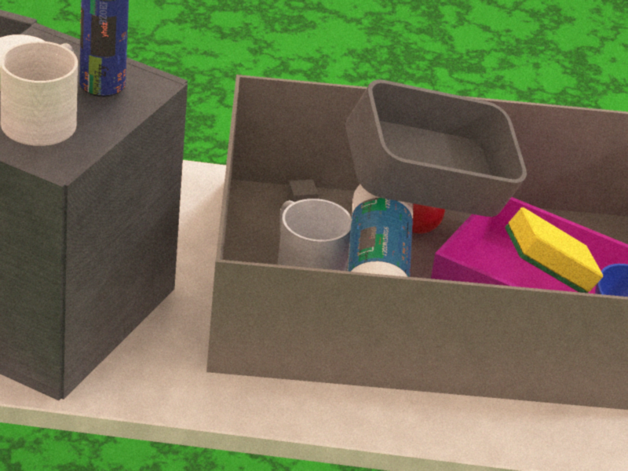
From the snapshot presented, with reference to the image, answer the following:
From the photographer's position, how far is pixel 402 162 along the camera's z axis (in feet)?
7.426

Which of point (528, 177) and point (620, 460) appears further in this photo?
point (528, 177)

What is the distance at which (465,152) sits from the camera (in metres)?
2.431

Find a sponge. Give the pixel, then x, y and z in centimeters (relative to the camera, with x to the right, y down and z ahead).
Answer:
(553, 251), at (28.5, 1.9, 223.6)

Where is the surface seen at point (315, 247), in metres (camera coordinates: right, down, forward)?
(0.002, 0.015, 2.322)

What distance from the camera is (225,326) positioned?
2.215 meters

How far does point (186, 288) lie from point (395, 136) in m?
0.329

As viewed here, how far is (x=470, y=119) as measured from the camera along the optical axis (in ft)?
7.957

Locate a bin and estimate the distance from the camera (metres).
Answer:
[434,149], 2.408 metres

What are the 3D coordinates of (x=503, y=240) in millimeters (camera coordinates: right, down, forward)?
(254, 7, 2516)

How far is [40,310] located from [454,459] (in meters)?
0.508

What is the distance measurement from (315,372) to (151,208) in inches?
10.92

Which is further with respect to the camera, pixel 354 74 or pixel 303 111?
pixel 354 74

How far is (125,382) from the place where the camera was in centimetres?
223.2

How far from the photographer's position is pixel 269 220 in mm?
2506

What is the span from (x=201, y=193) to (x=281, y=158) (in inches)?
4.67

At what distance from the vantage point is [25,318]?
2.148m

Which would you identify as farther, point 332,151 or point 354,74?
point 354,74

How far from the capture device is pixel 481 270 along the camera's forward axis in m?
2.357
